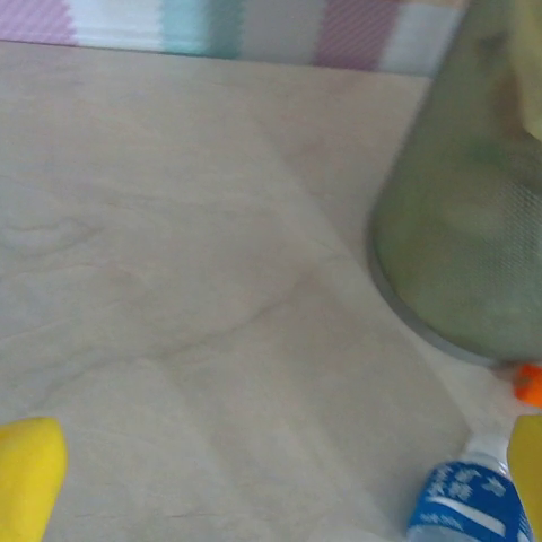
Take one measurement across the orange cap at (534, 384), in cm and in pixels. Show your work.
Real span ≈ 2.8 cm
Edge pixels: (529, 403), (540, 367)
Span in pixels = √((540 - 529)² + (403 - 367)²) = 38 px
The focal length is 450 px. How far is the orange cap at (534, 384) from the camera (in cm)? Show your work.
Depth = focal length × real span / span in pixels = 450 × 2.8 / 38 = 33.2 cm
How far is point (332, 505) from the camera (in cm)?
29.0
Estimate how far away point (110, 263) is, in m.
0.349
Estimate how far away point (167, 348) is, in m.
0.323
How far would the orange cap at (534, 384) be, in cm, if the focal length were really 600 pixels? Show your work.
Depth = focal length × real span / span in pixels = 600 × 2.8 / 38 = 44.2 cm
